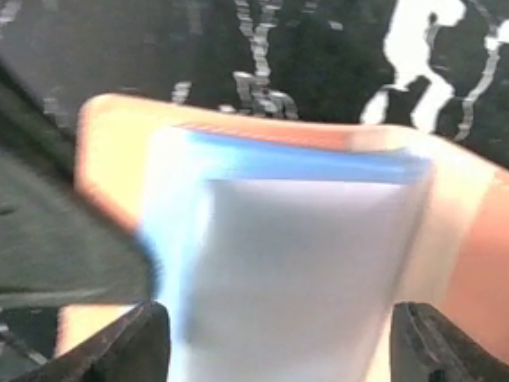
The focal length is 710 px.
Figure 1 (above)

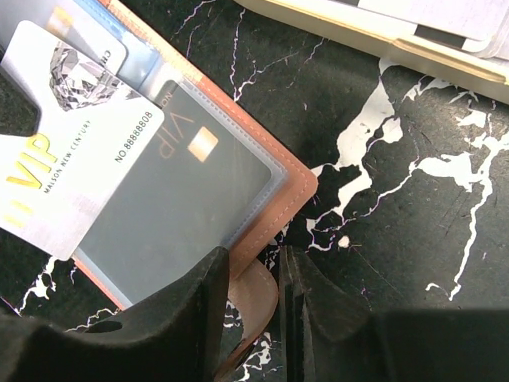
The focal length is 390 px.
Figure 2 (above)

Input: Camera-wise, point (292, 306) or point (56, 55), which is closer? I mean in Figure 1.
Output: point (292, 306)
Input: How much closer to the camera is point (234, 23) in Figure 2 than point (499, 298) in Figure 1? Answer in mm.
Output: 23 mm
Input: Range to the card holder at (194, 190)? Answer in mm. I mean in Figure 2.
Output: 148 mm
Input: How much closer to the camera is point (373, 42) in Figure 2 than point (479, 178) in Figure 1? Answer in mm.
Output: 65 mm
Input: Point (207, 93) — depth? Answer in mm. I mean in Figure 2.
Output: 143 mm
